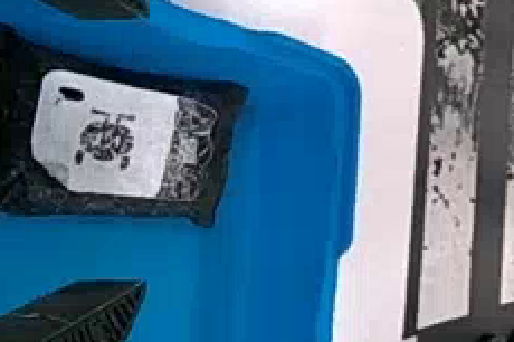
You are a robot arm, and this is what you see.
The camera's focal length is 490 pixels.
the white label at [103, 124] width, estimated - 6.5 cm
